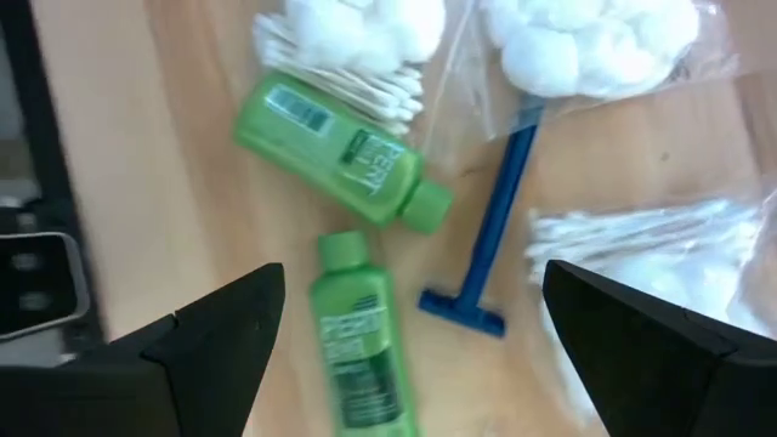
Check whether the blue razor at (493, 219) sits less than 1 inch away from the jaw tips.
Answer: Nope
